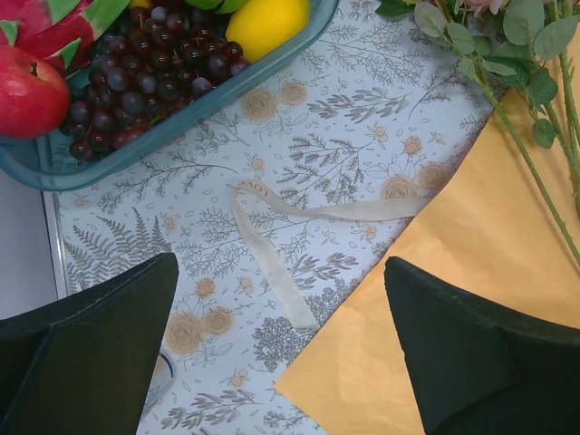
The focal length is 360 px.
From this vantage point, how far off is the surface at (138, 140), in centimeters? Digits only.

31.0

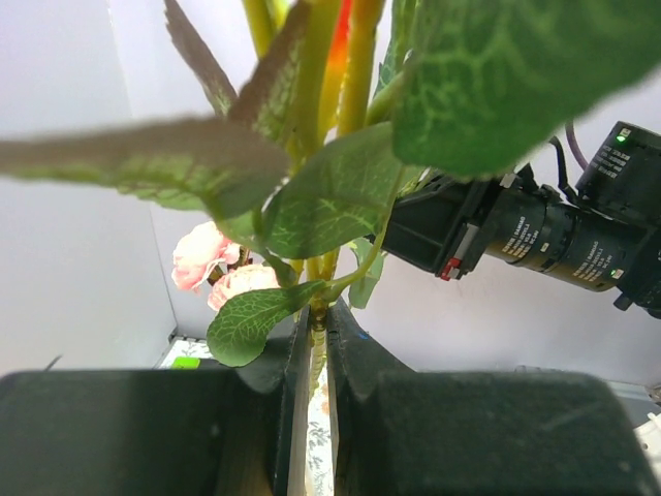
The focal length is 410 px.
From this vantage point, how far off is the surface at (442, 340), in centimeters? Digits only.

81.7

